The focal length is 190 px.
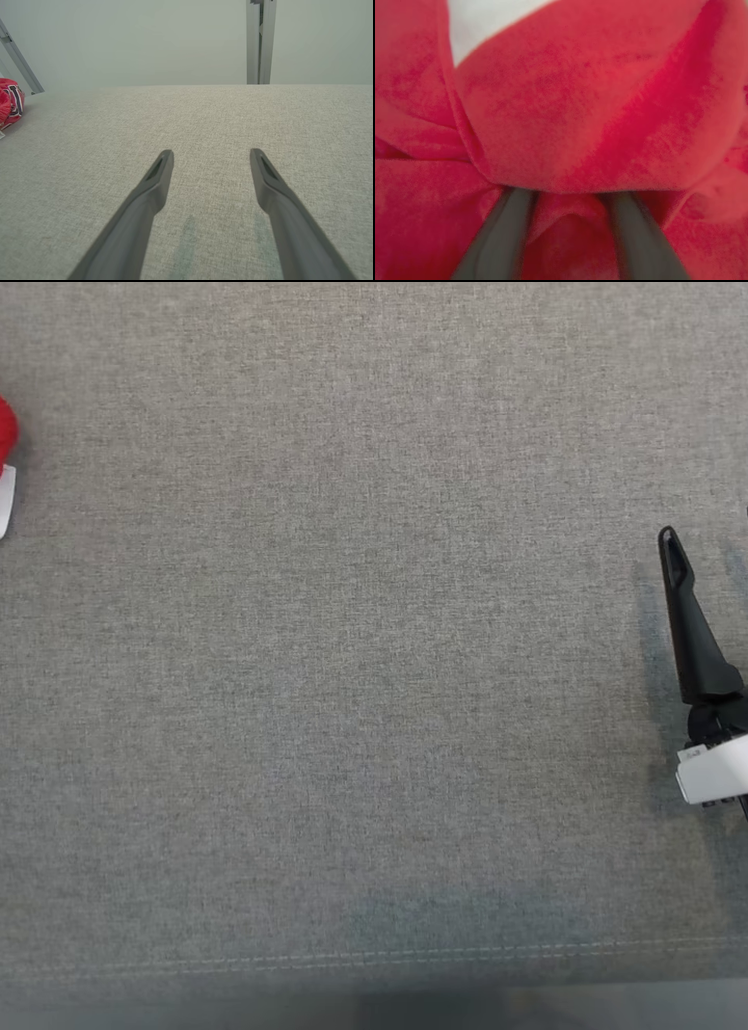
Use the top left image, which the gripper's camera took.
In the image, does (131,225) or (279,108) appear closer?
(131,225)

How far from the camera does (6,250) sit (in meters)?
0.152

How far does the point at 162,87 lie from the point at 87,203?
10.46 inches

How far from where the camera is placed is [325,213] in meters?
0.120

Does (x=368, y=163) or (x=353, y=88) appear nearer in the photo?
(x=368, y=163)

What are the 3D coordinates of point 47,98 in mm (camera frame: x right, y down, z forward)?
(-310, -91, 445)

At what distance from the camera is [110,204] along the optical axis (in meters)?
0.163

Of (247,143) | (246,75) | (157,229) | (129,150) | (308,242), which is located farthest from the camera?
(246,75)

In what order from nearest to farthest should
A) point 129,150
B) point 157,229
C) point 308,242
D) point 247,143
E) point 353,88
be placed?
point 308,242 → point 157,229 → point 247,143 → point 129,150 → point 353,88

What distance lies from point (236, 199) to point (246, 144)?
0.063 metres

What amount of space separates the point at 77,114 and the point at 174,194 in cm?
25.1

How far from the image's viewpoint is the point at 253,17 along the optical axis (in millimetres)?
505

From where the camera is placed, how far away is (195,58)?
63.3cm

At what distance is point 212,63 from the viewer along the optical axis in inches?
24.52

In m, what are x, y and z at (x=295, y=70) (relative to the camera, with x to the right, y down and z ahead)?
(0.324, -0.210, 0.538)

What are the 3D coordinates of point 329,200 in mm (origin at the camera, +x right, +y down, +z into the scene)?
(102, 43, 127)

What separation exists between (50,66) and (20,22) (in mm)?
185

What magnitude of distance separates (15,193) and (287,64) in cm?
64.3

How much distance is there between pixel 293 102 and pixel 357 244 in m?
0.186

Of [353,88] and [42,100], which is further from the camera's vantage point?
[42,100]

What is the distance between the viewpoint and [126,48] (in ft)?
2.287

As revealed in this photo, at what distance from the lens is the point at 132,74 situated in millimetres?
758

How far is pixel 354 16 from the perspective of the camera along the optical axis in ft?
1.355
